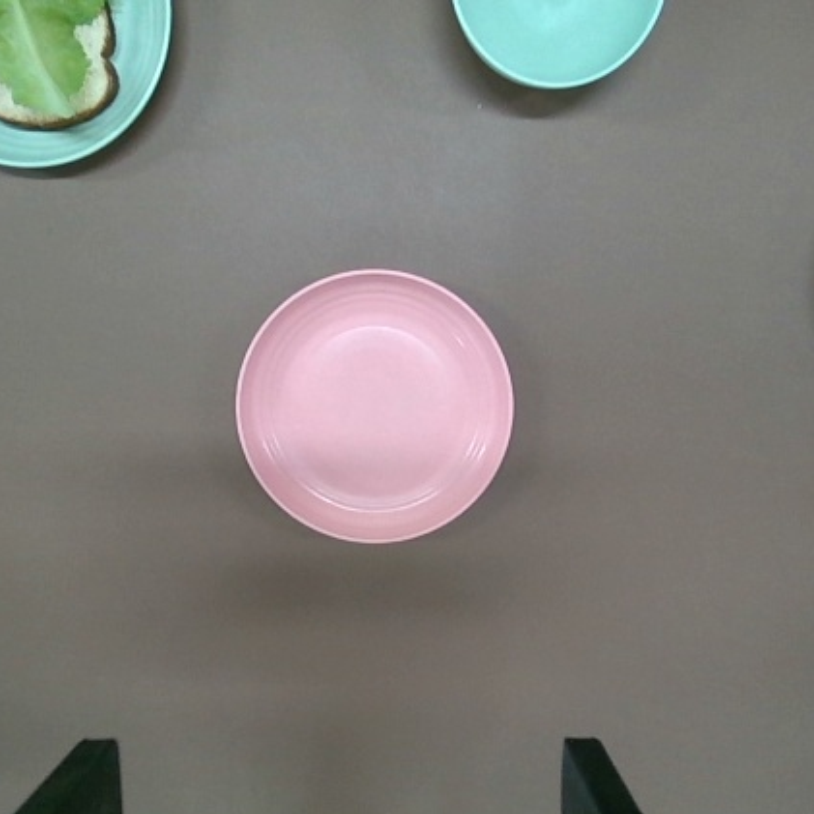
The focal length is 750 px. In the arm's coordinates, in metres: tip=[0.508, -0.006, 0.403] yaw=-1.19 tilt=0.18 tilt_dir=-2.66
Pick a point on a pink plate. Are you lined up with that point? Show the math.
Pink plate: at (374, 410)
Spot straight below the gripper: (365, 409)
Gap right in the picture ≈ 0.006 m
Gap up in the picture ≈ 0.000 m
Picture right, in the arm's axes = (cos(yaw), sin(yaw)) = (cos(-1.19), sin(-1.19)) = (0.372, -0.928)
Picture up, in the arm's axes = (-sin(yaw), cos(yaw)) = (0.928, 0.372)
Move = gap right × picture right + gap up × picture up = 0.006 × (0.372, -0.928) + 0.000 × (0.928, 0.372) = (0.002, -0.006) m
Goal = tip + move = (0.508, -0.006) + (0.002, -0.006) = (0.510, -0.012) m
Distance to move = √(0.002² + (-0.006)²) = 0.006 m
Lined up (within 0.02 m)? 0.006 < 0.02, so yes
